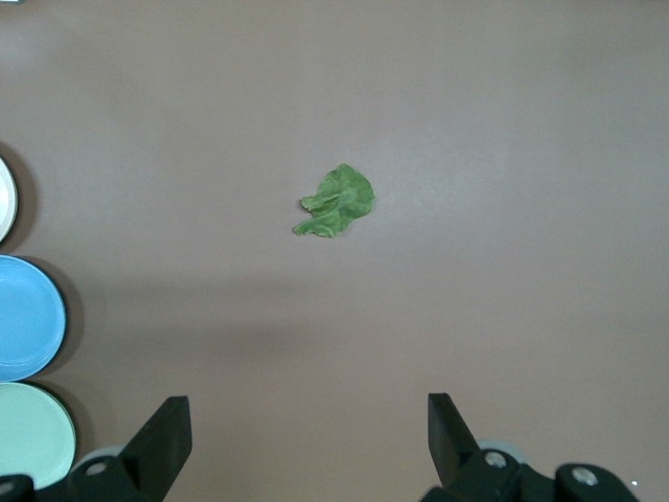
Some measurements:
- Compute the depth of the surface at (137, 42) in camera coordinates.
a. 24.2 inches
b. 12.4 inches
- a.
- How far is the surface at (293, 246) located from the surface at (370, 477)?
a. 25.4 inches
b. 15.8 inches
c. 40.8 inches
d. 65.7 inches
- b.
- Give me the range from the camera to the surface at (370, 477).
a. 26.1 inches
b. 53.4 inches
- a.
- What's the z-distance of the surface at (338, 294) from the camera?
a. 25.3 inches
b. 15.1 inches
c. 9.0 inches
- a.
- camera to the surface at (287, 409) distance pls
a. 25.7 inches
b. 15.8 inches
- a.
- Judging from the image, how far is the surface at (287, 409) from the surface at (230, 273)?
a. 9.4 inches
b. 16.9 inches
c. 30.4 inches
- a.
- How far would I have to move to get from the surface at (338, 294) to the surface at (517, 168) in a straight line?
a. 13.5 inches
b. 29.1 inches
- a.
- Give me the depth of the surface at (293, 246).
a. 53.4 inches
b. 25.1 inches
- b.
